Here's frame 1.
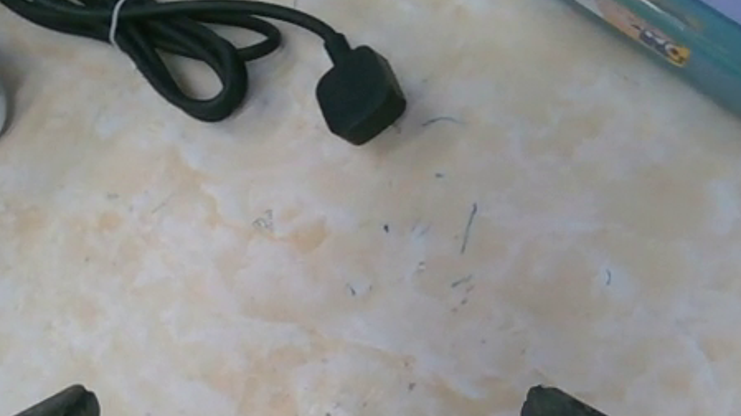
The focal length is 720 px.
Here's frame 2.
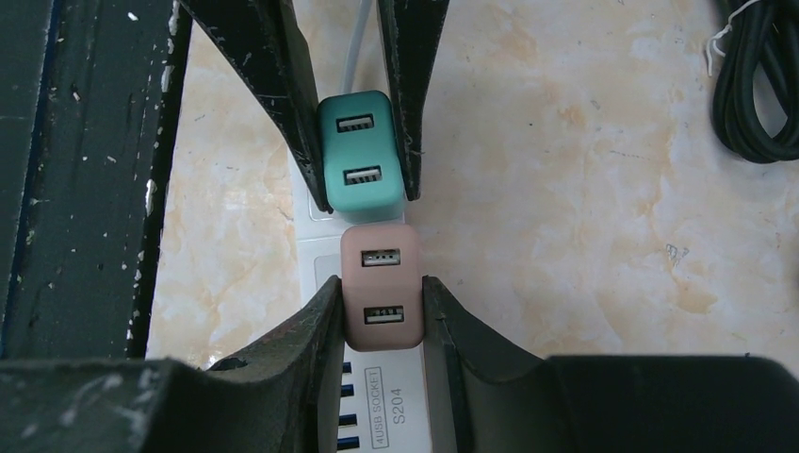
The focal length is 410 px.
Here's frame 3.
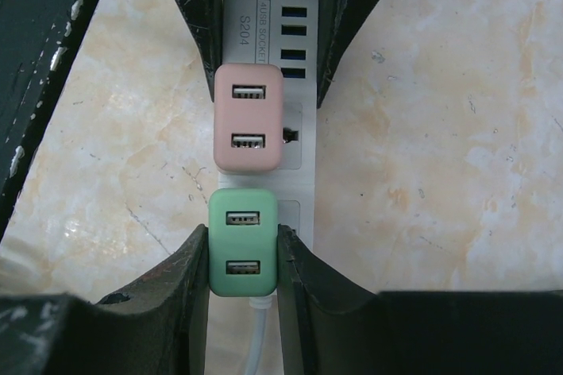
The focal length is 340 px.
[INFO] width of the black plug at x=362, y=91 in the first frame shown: 0.037 m
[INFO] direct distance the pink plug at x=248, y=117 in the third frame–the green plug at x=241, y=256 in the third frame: 0.050 m
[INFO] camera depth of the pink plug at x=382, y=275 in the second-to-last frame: 0.128 m
